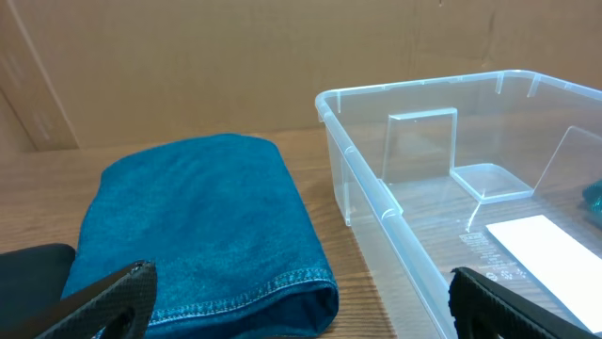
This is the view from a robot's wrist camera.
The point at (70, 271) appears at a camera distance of 281 mm.
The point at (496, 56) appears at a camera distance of 573 mm.
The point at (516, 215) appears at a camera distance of 347 mm.
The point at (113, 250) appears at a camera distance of 293 mm.
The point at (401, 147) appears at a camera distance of 401 mm.
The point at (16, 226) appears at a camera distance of 411 mm.
